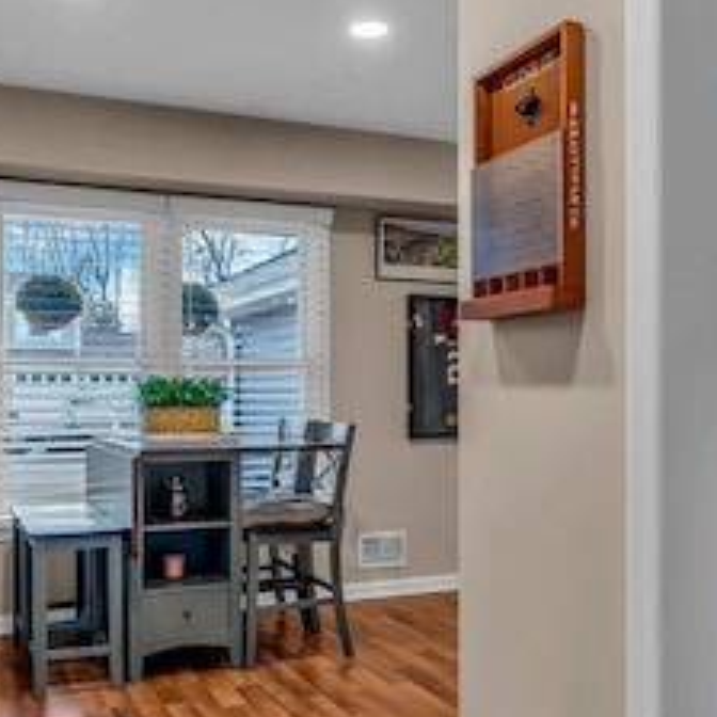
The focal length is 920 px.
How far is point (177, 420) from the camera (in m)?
4.15
